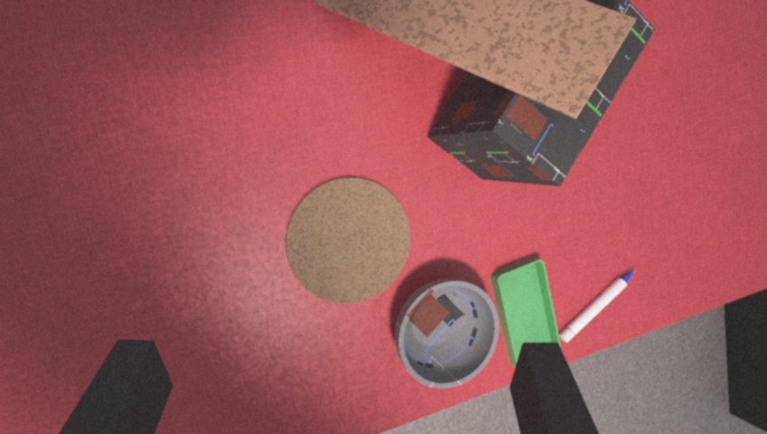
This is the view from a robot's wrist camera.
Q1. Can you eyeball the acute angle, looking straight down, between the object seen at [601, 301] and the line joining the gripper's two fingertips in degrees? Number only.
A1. 37

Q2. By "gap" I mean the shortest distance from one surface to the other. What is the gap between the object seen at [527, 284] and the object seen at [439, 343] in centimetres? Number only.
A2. 2.2

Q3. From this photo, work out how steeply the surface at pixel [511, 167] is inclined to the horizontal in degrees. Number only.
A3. 90

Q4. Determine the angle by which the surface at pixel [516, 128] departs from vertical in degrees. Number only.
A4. 90

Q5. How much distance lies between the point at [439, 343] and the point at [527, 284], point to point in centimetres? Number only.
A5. 10.3

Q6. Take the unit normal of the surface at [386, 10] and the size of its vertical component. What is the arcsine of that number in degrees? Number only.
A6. 51

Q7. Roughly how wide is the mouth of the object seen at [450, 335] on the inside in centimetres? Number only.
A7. 8.3

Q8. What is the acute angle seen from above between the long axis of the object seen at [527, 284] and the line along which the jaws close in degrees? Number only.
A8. 74

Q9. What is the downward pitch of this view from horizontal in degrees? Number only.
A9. 70

